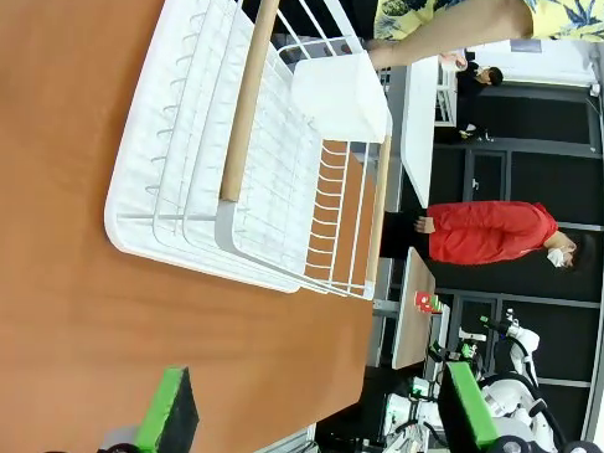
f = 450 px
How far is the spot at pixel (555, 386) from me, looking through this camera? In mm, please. Estimated at 3780 mm.
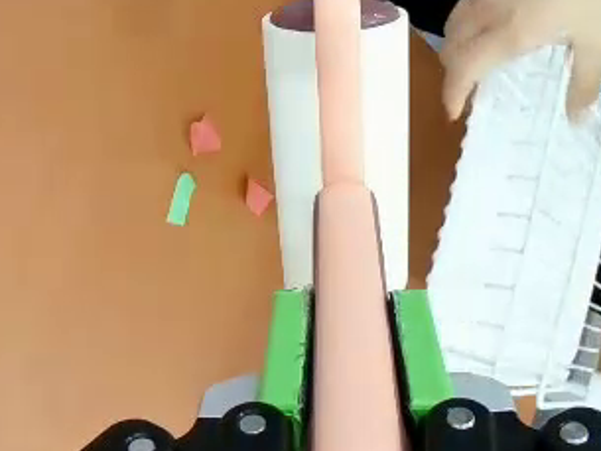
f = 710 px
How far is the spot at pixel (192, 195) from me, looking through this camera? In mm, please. Estimated at 518 mm.
